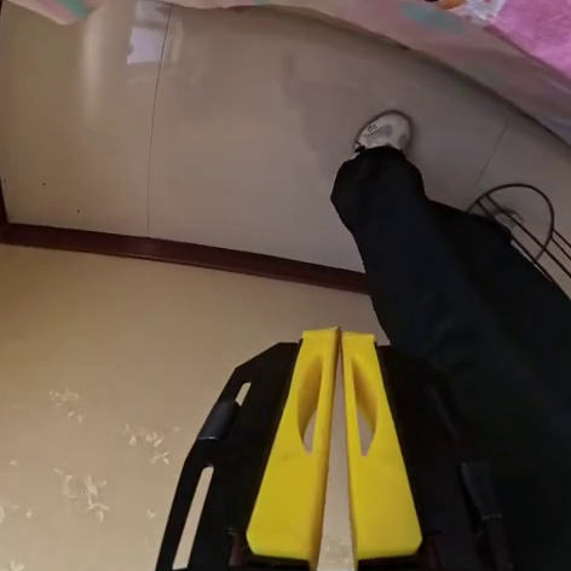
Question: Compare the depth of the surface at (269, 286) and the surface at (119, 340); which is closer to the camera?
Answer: The surface at (119, 340)

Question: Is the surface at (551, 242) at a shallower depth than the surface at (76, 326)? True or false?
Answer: False

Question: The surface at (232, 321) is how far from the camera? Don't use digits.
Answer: Eight hundred millimetres

